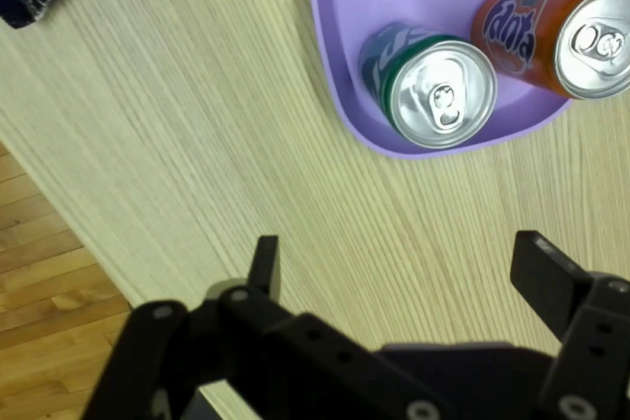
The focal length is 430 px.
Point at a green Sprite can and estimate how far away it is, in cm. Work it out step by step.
Position in the image: (428, 75)
Edges: (410, 141), (440, 33)
Size in the image = √((440 - 410)² + (141 - 33)²) = 112 px
Actual size ≈ 5.4 cm
Depth = focal length × actual size / size in the image = 430 × 5.4 / 112 = 20.7 cm
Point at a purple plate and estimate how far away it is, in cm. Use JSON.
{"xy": [351, 14], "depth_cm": 29.6}
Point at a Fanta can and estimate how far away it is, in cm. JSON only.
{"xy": [573, 42], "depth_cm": 21.0}
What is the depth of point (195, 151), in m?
0.33
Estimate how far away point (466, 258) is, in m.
0.39
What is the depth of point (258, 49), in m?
0.30
